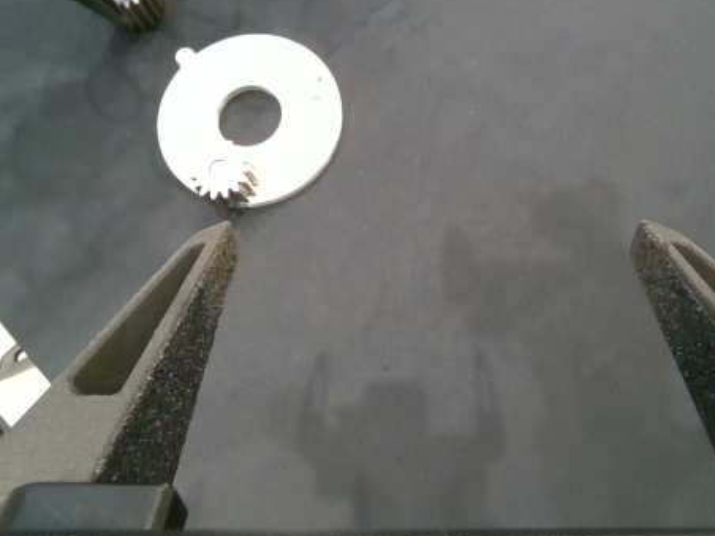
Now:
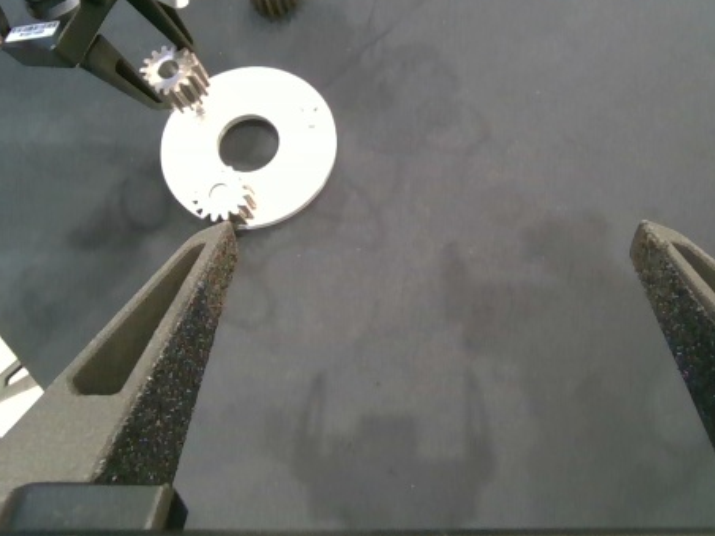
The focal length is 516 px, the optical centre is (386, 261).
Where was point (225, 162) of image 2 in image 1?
[225, 135]
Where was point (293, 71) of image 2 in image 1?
[296, 39]
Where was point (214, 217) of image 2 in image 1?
[213, 195]
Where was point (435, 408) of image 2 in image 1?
[446, 394]
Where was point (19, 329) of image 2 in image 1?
[16, 311]
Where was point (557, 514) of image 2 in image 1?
[571, 503]
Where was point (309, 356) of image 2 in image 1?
[314, 339]
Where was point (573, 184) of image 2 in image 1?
[593, 158]
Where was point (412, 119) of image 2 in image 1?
[421, 89]
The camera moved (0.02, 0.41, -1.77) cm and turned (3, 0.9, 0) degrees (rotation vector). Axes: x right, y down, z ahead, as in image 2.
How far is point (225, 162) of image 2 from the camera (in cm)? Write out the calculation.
Match in image 1: (225, 135)
Lens distortion: small
With the camera's turn undone = (225, 135) rotated by (-3, -0.9, 0) degrees = (218, 163)
Disparity in x = 218 - 225 = -7 px, too small to triangulate
Depth by eye ≈ 40.6 cm
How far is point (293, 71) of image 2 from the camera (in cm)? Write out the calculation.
Match in image 1: (296, 39)
Lens distortion: small
With the camera's turn undone = (296, 39) rotated by (-3, -0.9, 0) degrees = (290, 70)
Disparity in x = 290 - 293 = -3 px, too small to triangulate
Depth by eye ≈ 42.8 cm
